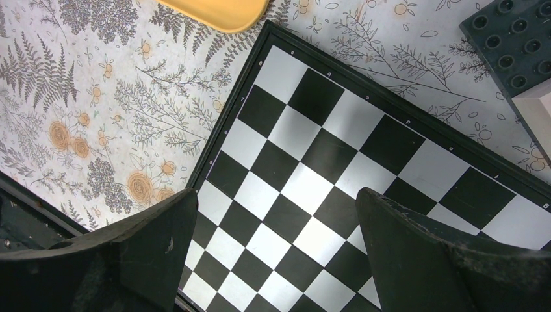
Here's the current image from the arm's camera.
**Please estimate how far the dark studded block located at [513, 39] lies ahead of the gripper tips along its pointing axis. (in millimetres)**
The approach depth from the fingertips to the dark studded block located at [513, 39] is about 101 mm.

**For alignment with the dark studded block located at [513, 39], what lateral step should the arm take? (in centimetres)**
I need to move sideways to line up with the dark studded block located at [513, 39], and the move is 16.0 cm to the right.

